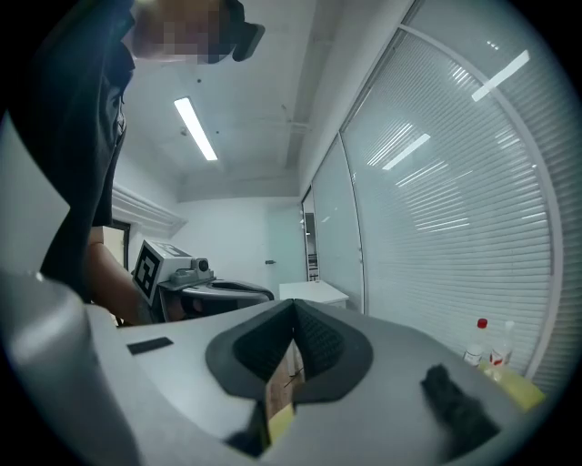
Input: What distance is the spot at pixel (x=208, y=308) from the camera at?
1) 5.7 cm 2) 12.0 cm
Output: 2
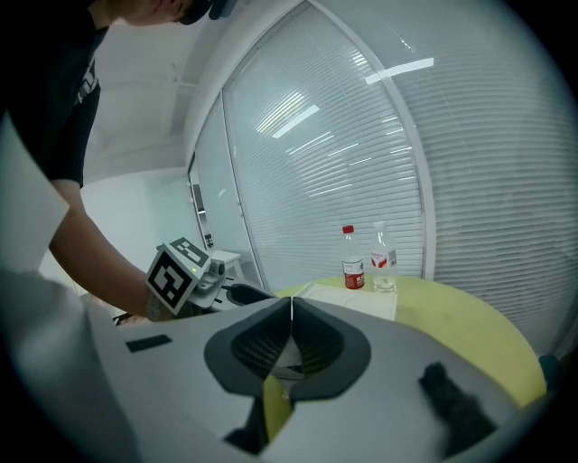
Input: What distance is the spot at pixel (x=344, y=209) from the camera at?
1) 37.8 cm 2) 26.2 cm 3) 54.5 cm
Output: 3
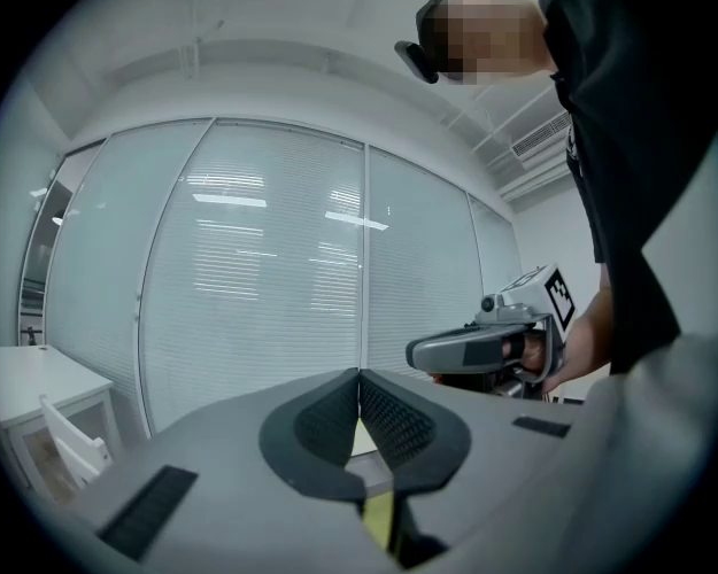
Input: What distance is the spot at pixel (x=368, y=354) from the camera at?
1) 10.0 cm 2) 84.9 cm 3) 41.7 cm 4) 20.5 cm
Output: 2
